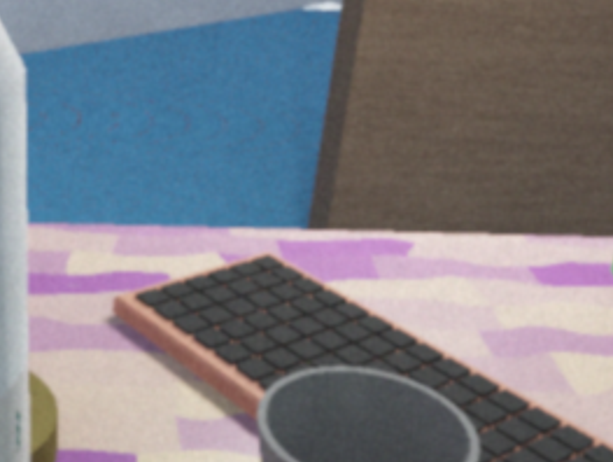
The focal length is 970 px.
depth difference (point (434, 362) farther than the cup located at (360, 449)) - 14 cm
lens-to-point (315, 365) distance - 54 cm
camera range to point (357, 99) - 192 cm
